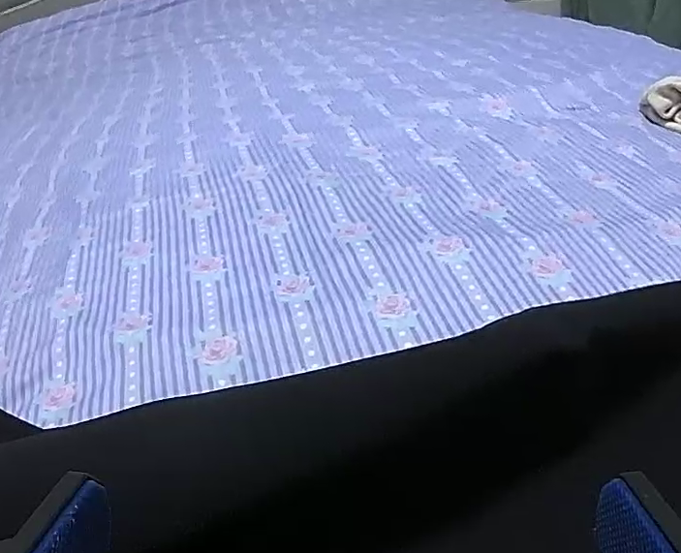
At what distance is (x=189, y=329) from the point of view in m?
0.353

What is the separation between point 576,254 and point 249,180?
0.282 metres

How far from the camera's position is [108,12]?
149.3cm

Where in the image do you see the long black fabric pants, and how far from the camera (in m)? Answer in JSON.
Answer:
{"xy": [458, 427], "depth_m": 0.214}

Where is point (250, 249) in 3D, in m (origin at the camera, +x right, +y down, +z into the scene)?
(-0.064, -0.019, 0.420)

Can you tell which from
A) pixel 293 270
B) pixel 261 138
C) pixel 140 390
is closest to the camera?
pixel 140 390

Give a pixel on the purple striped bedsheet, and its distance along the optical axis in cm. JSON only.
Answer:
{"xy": [264, 195], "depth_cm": 48.6}

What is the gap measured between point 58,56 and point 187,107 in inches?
34.40

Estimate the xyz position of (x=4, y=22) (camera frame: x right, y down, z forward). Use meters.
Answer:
(-1.083, -0.829, 1.576)

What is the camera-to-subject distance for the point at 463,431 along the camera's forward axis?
0.214 meters

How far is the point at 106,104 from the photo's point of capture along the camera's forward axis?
0.856 m

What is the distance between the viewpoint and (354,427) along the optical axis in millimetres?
208

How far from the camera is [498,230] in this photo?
0.406 metres

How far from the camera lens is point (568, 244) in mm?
383

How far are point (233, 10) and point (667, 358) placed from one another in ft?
4.785

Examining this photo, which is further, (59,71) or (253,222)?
(59,71)

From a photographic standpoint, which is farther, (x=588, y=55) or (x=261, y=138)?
(x=588, y=55)

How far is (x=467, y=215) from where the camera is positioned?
42.7cm

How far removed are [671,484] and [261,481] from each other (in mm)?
171
